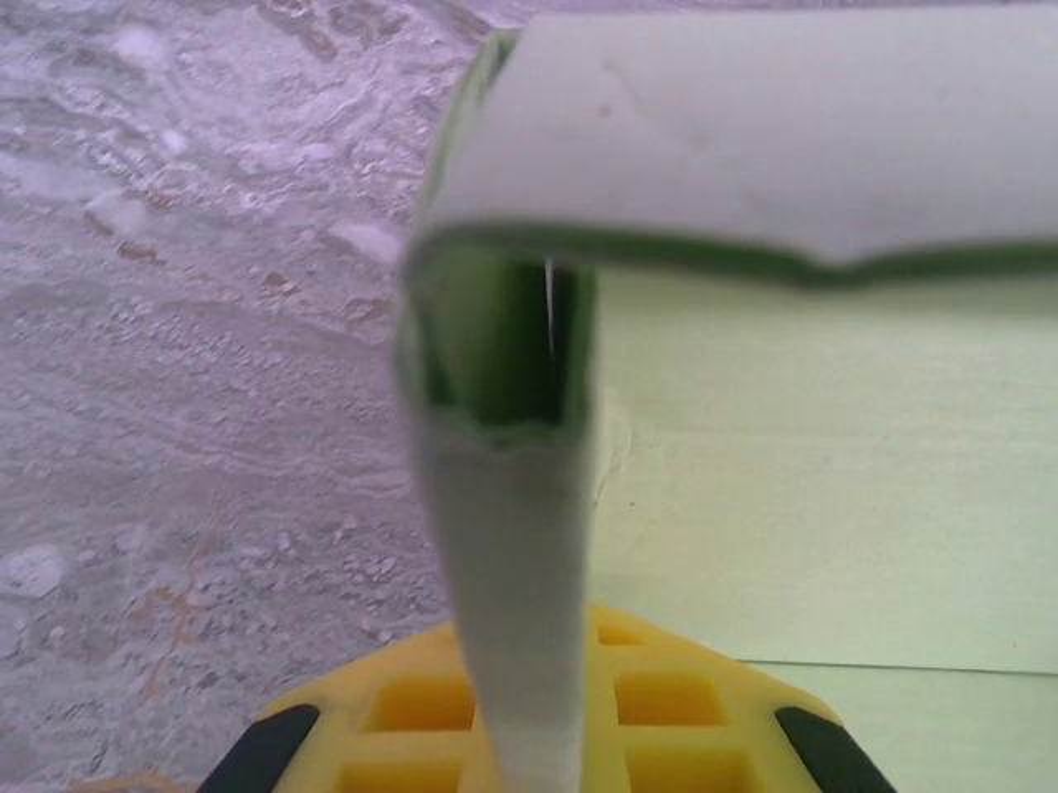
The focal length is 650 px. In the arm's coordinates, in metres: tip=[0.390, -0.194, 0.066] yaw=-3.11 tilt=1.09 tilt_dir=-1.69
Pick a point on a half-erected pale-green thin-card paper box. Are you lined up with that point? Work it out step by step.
Half-erected pale-green thin-card paper box: pixel (824, 438)
Spot straight below the gripper: (480, 704)
Gap right in the picture ~ 0.023 m
Gap up in the picture ~ 0.015 m
Picture right, in the arm's axes = (cos(yaw), sin(yaw)) = (cos(-3.11), sin(-3.11)) = (-1.000, -0.032)
Picture up, in the arm's axes = (-sin(yaw), cos(yaw)) = (0.032, -1.000)
Move = gap right * picture right + gap up * picture up = 0.023 * (-1.000, -0.032) + 0.015 * (0.032, -1.000) = (-0.023, -0.016) m
New position = tip + move = (0.390, -0.194) + (-0.023, -0.016) = (0.367, -0.210) m
Distance to move = sqrt((-0.023)**2 + (-0.016)**2) = 0.028 m
Lined up (within 0.02 m)? 0.028 >= 0.02, so no
